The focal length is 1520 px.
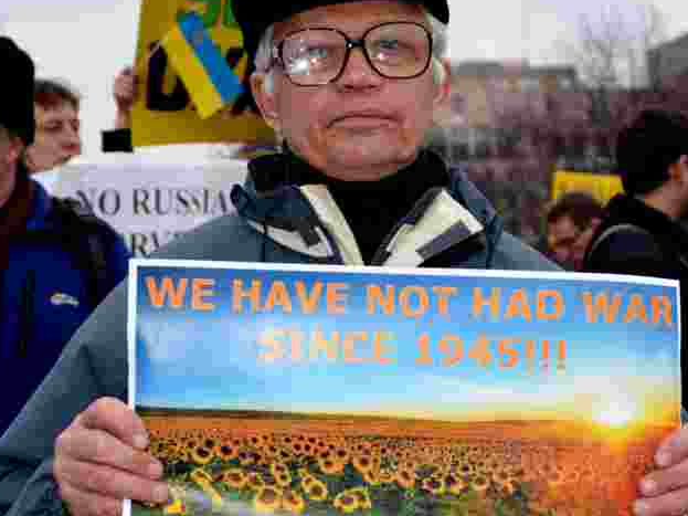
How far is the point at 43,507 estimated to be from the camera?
2.29m

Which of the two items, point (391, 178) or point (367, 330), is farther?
point (391, 178)

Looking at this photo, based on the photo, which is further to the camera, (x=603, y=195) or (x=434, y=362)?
(x=603, y=195)

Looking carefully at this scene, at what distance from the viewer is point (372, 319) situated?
7.10 feet

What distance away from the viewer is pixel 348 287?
85.3 inches

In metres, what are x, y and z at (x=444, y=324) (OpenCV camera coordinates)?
(0.14, 0.09, 2.16)

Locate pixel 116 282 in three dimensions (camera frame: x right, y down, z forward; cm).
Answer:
(-71, 8, 474)

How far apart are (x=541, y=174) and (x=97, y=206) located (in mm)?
46763

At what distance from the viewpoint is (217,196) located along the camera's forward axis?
6967 mm

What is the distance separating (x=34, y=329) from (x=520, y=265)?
235 cm

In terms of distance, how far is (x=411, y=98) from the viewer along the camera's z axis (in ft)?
8.63

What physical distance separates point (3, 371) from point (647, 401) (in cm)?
281

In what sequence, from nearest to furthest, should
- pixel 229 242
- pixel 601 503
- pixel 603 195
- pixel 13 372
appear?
pixel 601 503
pixel 229 242
pixel 13 372
pixel 603 195

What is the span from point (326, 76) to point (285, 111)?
0.13 m

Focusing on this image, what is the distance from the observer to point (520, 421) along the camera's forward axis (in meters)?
2.14

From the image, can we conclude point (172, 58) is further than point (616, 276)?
Yes

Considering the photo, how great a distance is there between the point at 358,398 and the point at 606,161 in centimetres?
3394

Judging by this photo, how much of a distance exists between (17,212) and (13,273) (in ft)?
0.90

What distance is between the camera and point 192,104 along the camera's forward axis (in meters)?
6.79

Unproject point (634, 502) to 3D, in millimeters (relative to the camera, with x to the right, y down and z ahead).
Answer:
(403, 339, 2108)

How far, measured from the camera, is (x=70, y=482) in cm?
216

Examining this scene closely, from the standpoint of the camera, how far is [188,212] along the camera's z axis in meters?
7.02

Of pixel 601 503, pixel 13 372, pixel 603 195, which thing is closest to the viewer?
pixel 601 503
